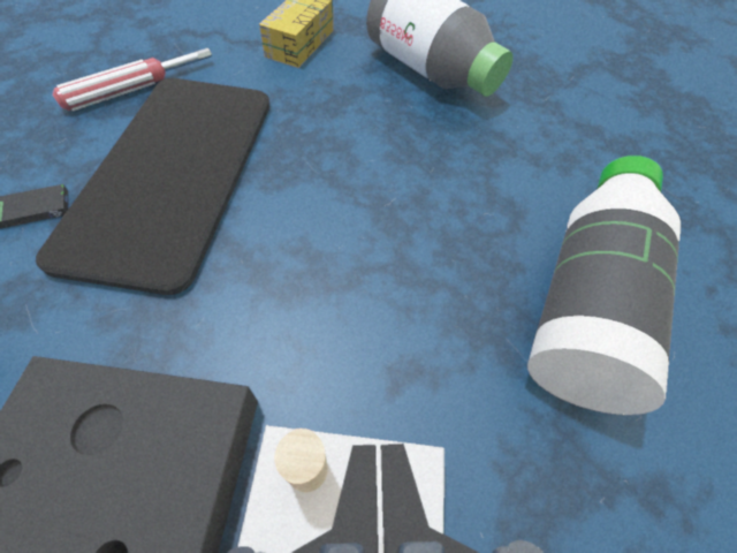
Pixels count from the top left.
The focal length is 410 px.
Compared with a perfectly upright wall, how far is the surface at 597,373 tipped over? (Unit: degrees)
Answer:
0 degrees
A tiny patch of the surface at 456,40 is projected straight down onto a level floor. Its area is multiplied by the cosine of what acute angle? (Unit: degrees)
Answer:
54 degrees
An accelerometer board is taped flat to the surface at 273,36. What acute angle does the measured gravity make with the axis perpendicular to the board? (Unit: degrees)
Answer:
90 degrees
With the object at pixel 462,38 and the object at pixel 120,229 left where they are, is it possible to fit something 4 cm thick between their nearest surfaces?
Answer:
Yes
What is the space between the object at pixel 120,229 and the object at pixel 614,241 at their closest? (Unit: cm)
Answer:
16 cm
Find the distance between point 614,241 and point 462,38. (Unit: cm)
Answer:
17 cm
